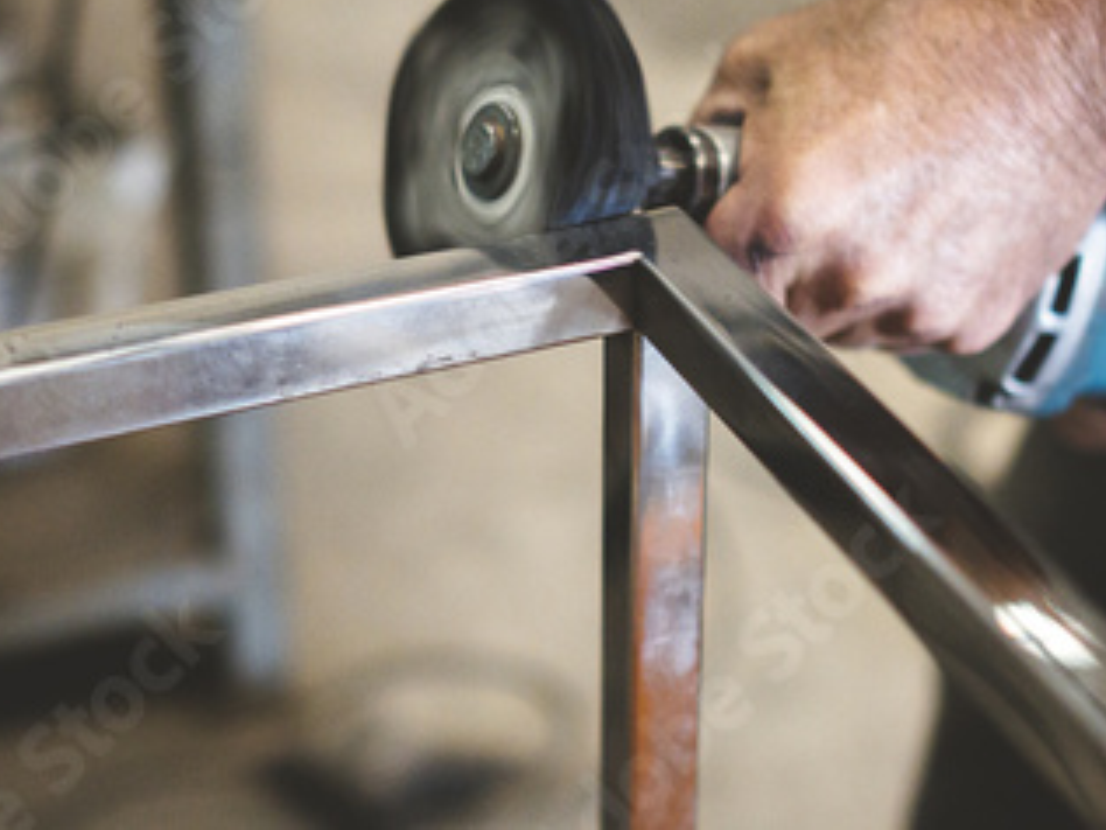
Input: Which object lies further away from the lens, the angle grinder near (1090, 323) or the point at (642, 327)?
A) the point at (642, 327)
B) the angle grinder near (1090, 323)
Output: B
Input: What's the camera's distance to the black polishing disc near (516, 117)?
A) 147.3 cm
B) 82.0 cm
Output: B
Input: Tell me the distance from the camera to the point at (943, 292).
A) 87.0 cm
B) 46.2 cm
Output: A
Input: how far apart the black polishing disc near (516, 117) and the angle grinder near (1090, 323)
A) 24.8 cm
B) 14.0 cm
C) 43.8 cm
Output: A
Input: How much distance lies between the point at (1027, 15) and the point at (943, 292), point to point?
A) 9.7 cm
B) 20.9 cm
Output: A
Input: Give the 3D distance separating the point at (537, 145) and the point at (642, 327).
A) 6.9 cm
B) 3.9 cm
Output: A
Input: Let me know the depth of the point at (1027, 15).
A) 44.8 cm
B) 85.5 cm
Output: B
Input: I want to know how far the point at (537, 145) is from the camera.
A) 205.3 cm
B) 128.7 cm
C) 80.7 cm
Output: C
